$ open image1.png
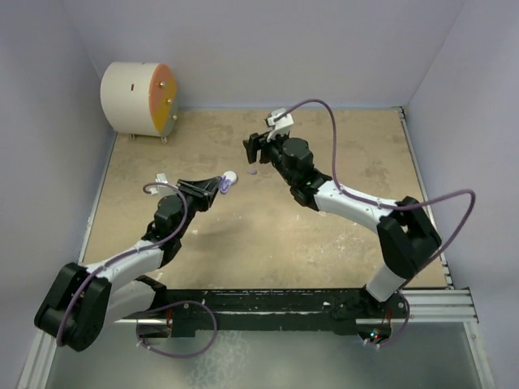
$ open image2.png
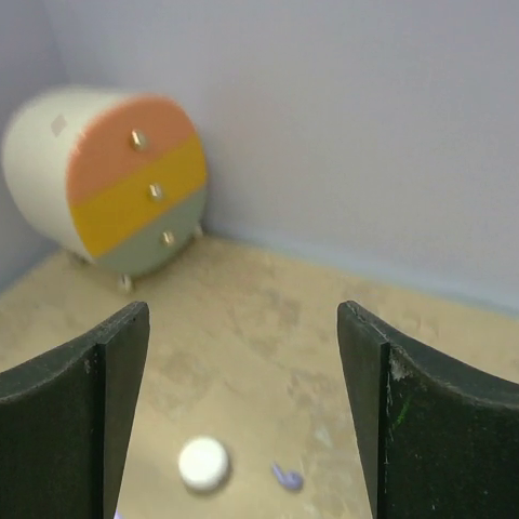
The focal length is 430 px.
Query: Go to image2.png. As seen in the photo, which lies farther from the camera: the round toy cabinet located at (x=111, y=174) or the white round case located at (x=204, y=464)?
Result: round toy cabinet
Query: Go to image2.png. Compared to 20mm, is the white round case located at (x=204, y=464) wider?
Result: Yep
